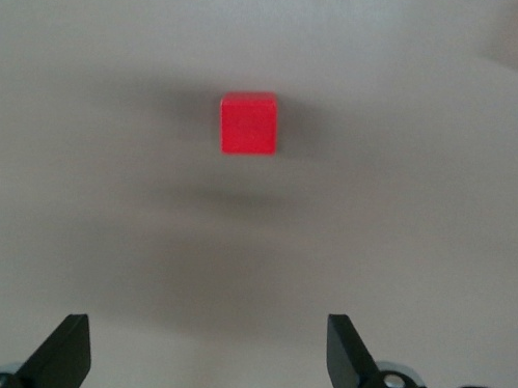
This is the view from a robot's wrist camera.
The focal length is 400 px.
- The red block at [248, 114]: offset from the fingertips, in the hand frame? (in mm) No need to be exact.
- right: 22 millimetres; up: 95 millimetres; forward: 196 millimetres
